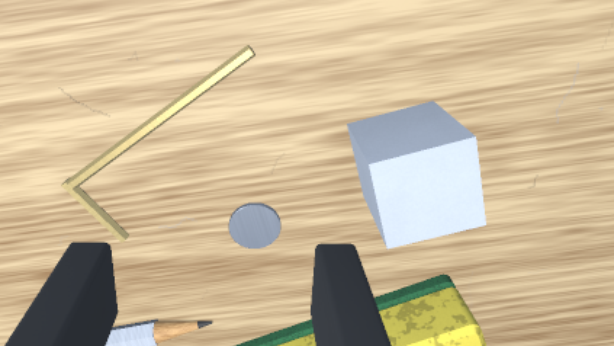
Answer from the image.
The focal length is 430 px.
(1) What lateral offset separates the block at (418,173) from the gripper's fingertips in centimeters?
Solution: 5.7cm to the right.
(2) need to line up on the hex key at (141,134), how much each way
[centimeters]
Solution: 2.6cm to the left; 2.6cm up.
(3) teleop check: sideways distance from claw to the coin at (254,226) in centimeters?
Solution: 1.1cm to the right.
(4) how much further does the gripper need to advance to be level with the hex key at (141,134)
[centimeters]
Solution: Roughly 3.9cm.
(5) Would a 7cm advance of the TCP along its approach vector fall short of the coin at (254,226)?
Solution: No.
